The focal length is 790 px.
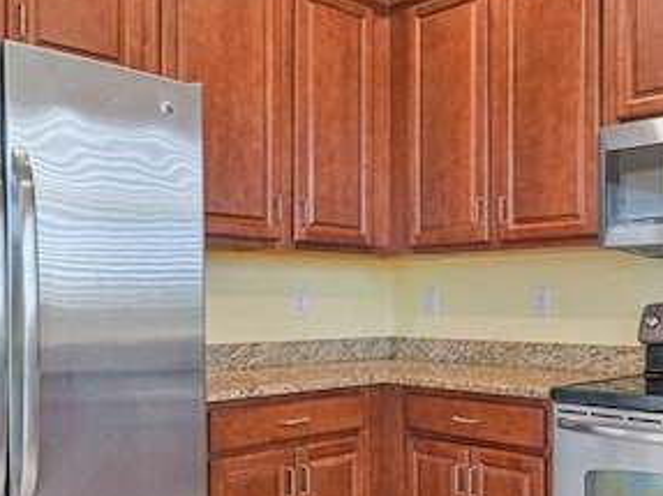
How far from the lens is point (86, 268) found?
2038 mm

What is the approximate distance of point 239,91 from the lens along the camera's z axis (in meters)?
2.86

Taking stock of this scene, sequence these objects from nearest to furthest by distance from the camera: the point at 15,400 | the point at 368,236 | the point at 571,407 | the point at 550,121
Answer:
the point at 15,400 < the point at 571,407 < the point at 550,121 < the point at 368,236

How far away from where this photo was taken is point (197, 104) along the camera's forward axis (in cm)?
231

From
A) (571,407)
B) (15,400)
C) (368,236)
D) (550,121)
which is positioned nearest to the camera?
(15,400)

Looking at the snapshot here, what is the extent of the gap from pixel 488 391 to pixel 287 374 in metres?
0.77

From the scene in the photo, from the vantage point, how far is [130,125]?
216 centimetres

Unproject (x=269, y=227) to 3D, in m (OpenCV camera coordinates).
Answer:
(-0.21, -0.07, 2.90)

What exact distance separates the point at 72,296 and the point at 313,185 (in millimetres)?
1212

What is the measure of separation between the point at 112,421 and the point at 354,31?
1.84 meters

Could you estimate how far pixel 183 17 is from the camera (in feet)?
9.01

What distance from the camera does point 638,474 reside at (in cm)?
206

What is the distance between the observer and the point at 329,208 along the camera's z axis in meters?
3.08

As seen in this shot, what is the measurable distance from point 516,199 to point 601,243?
409 mm

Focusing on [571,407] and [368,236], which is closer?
[571,407]

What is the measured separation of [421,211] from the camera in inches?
124

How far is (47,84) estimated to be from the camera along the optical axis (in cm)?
204

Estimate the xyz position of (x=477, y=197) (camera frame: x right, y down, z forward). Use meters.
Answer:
(0.55, -0.19, 2.94)

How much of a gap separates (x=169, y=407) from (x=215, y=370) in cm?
88

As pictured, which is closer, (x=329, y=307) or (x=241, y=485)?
(x=241, y=485)

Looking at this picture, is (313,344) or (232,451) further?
(313,344)

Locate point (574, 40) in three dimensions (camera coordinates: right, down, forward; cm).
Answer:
(82, -70, 264)

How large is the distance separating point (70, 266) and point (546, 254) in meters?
1.79
